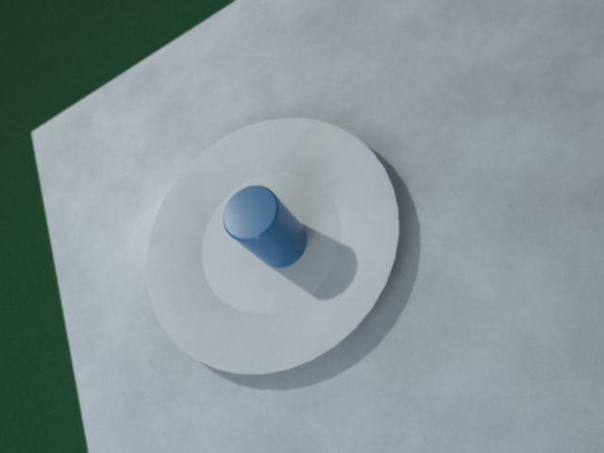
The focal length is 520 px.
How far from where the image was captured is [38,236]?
180.1 centimetres

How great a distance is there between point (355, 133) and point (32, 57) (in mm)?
2277

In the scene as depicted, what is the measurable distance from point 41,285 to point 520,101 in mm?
1707

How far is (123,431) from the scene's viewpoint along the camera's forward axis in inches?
14.27

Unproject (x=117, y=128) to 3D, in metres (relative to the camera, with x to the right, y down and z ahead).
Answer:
(-0.170, -0.090, 0.481)

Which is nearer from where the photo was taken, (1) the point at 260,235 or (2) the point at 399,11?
(1) the point at 260,235

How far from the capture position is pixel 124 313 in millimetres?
400

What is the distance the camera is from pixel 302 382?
33.3cm

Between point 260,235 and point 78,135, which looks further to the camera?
point 78,135

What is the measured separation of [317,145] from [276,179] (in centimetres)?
4.0

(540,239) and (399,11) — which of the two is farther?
(399,11)

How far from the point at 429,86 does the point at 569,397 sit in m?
0.227

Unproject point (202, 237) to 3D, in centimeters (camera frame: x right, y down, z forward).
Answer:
(-7.6, 0.8, 39.7)

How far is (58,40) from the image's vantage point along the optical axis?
2.201 m

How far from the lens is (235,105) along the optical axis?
1.451ft

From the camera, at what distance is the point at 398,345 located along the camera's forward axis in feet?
1.053

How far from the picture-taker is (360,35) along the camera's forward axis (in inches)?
16.73

